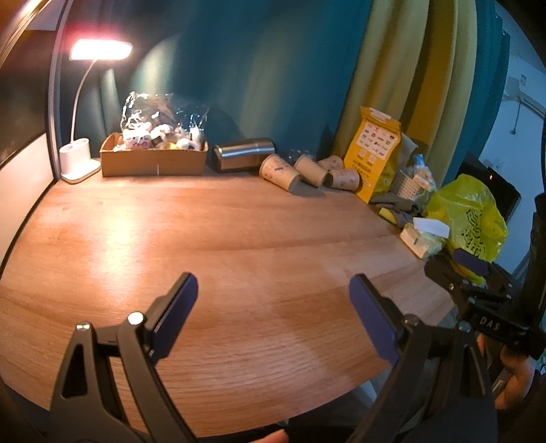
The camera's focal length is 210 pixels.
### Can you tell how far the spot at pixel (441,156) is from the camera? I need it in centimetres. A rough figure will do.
65

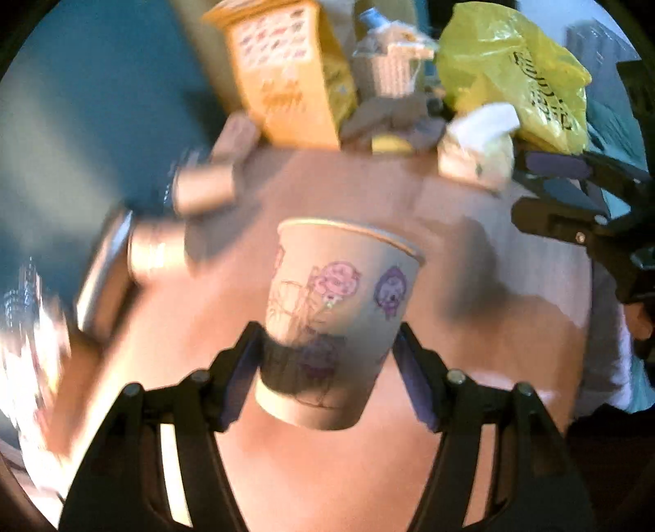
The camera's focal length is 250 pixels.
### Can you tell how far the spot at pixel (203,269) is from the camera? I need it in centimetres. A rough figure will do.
26

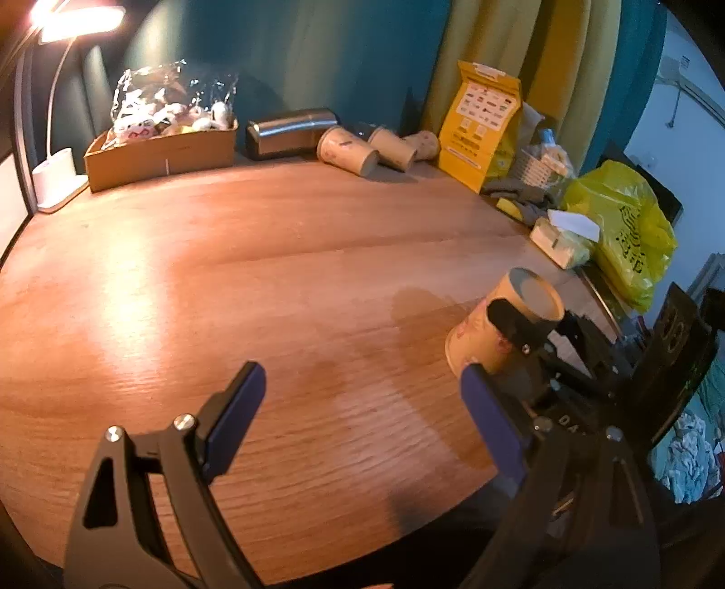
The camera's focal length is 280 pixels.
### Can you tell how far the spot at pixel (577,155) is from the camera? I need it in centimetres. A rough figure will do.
60

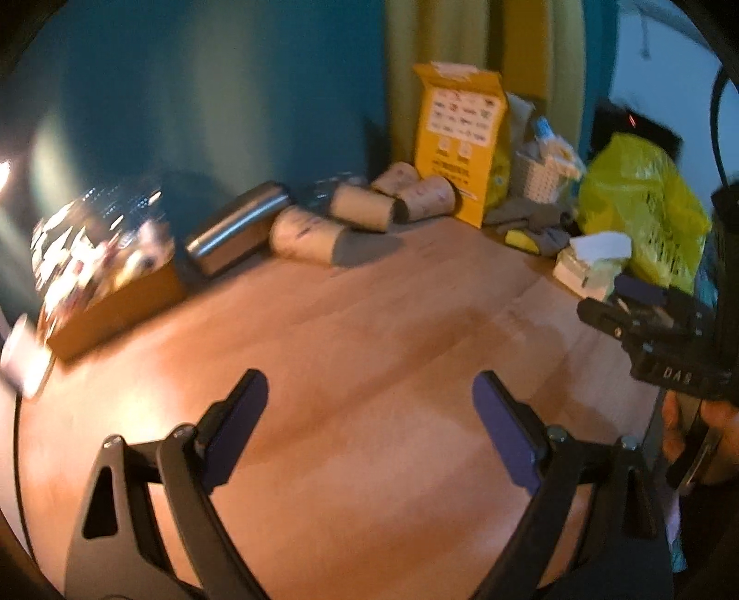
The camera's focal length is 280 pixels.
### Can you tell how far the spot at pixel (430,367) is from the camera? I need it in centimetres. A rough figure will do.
26

